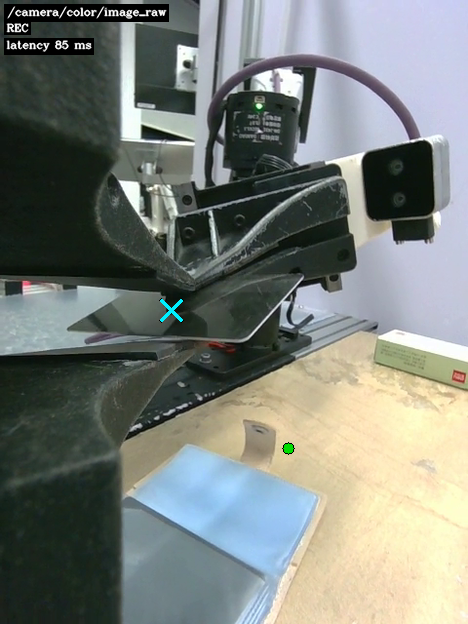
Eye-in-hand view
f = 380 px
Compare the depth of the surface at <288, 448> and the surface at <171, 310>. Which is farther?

the surface at <288, 448>

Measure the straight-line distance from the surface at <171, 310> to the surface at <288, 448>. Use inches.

7.1 inches

